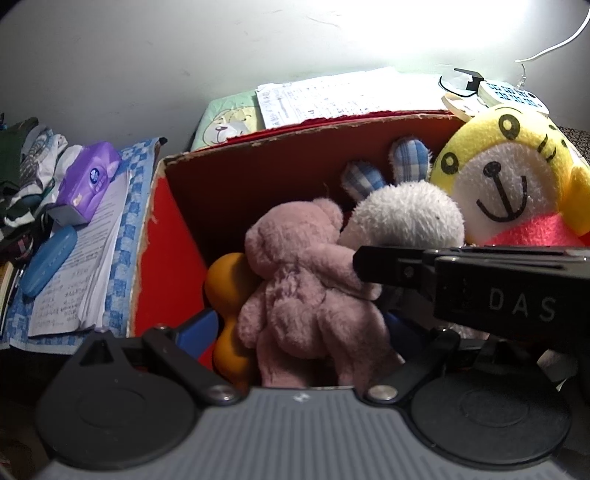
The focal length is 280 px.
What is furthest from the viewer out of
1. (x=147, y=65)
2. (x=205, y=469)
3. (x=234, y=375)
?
(x=147, y=65)

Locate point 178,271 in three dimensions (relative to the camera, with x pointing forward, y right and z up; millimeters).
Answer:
(164, -81, -17)

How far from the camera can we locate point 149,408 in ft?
0.154

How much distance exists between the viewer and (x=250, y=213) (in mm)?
211

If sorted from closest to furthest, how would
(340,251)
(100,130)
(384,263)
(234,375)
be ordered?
(384,263), (340,251), (234,375), (100,130)

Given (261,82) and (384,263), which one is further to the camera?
(261,82)

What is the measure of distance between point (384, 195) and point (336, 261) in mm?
47

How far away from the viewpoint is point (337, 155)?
0.188 meters

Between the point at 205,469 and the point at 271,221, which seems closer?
the point at 205,469

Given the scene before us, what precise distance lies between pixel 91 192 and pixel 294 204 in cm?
38.9

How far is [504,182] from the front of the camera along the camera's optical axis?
0.420 feet

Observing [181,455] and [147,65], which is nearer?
[181,455]

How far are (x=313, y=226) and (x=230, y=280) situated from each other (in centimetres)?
7.1

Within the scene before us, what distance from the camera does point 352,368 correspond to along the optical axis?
12.6 centimetres

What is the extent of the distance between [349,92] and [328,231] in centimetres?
36.0

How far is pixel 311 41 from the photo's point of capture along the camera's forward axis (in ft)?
1.371

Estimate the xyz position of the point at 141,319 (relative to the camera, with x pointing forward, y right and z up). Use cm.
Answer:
(10.9, -7.7, -3.5)

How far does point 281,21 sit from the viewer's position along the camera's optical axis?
376 mm

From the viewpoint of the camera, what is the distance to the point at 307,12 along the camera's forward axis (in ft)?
1.194

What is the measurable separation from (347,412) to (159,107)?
2.042ft

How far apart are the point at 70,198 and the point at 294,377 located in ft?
1.366

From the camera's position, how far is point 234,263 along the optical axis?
0.632 feet

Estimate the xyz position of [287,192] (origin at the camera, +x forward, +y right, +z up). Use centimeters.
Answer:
(20.4, -1.2, 4.0)
